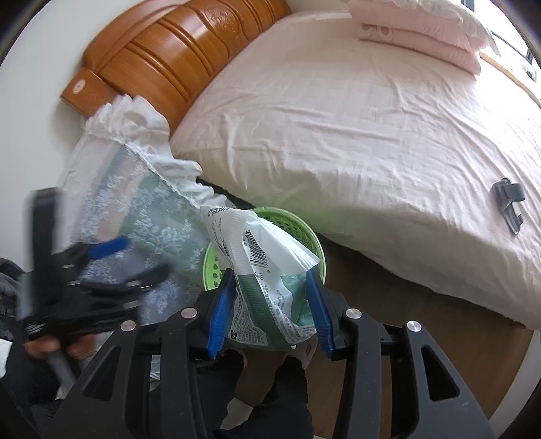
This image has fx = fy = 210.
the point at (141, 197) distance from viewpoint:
313 mm
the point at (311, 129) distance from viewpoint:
515 mm
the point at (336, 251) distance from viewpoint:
863 mm
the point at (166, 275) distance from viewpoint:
174 mm
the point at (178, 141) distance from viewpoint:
675 mm
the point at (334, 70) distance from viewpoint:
585 mm
